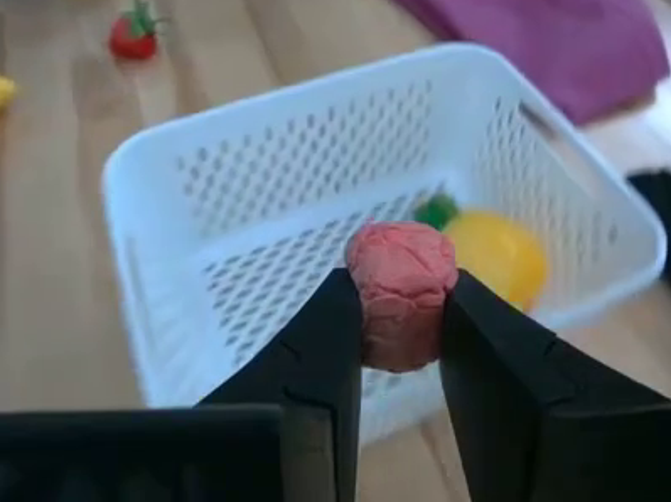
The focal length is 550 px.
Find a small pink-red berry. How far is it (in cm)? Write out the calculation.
Pixel: (400, 290)
Edge pixels: (402, 221), (402, 371)
Size in pixels = 371 − 221 = 150 px
Real size ≈ 2.8 cm
Depth = focal length × real size / size in pixels = 550 × 2.8 / 150 = 10.3 cm
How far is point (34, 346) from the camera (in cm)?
26.9
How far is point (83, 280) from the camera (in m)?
0.292
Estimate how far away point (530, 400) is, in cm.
6.3
